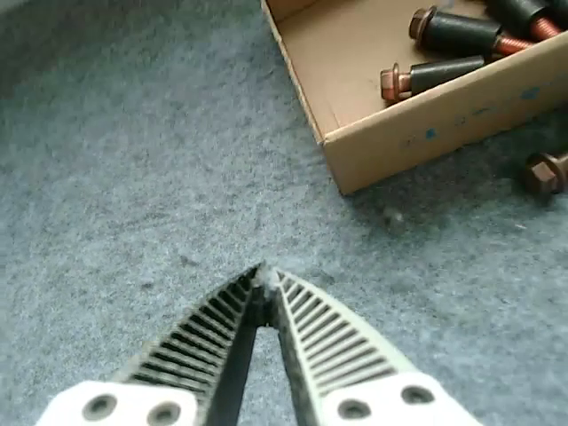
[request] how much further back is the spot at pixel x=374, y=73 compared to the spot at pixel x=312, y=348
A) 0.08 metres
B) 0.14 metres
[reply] B) 0.14 metres
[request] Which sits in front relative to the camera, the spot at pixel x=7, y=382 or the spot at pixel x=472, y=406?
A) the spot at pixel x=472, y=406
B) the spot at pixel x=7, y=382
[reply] A) the spot at pixel x=472, y=406
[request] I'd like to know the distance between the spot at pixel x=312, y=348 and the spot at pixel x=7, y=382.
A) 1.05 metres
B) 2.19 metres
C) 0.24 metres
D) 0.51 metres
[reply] C) 0.24 metres
